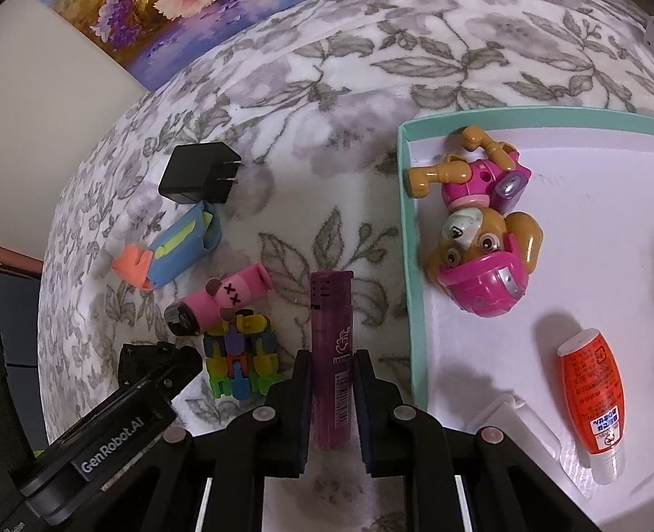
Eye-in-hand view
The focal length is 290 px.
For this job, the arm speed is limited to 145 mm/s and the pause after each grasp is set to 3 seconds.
Input: In this picture, how far from the camera is the spot at column 331, row 351 in meters?
Output: 0.108 meters
Input: Which one is deeper in the image, the pink toy dog at column 480, row 239 or the surface at column 389, row 80?
Output: the surface at column 389, row 80
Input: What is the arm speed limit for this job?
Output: The arm speed limit for this job is 145 mm/s.
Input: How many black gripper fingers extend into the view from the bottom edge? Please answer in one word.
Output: Two
Input: Give me the range from the camera to the tray at column 410, row 261. In meters, please.
Output: 0.104 meters
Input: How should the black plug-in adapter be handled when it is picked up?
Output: It should be gripped by its solid body so that the protruding metal prongs are not bent.
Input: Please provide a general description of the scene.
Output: A gripper reaches over a surface covered with a floral cloth, on which lie a purple tube, a black adapter and several small colourful items. To the right, a white tray with a green-blue rim holds a toy dog, a red bottle and a clear plastic item.
